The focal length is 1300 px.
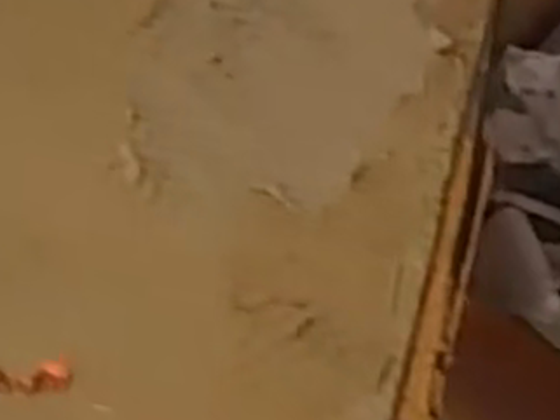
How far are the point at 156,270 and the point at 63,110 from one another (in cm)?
8.4

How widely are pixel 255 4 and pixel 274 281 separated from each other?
14.3 centimetres

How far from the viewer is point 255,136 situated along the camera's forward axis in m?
0.491

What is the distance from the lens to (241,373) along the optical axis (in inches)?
16.93

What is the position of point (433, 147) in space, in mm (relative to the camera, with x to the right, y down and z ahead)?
(57, -23, 489)

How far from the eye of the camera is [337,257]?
456 mm

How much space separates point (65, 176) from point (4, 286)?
0.051 m

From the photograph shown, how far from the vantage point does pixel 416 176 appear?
47.9 centimetres

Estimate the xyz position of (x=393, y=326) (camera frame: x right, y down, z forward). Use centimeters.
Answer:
(3.8, 3.9, 44.1)

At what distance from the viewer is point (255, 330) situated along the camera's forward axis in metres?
0.440

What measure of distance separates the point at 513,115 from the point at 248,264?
36.0 cm

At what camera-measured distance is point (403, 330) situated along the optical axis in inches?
17.38

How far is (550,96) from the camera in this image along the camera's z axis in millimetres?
777

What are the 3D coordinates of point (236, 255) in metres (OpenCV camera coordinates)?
(-0.015, 0.016, 0.457)

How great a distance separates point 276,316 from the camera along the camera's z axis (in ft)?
1.451

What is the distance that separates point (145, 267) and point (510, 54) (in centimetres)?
40.0

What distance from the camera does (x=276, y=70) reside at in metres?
0.517

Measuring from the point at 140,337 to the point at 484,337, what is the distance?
0.714 ft
